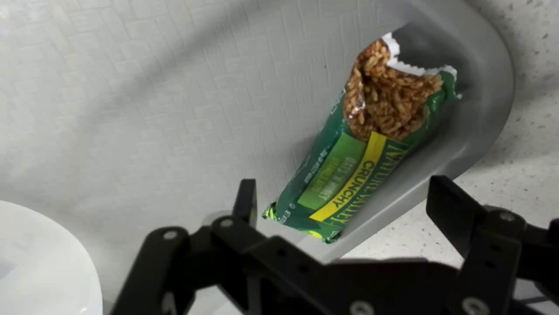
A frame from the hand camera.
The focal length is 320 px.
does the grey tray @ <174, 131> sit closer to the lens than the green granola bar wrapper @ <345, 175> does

No.

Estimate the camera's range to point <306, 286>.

About 7.7 centimeters.

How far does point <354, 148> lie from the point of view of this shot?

About 14.8 centimeters.

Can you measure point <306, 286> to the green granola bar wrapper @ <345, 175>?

About 8.8 centimeters.

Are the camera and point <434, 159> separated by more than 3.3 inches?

Yes.

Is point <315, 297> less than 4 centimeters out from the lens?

No.

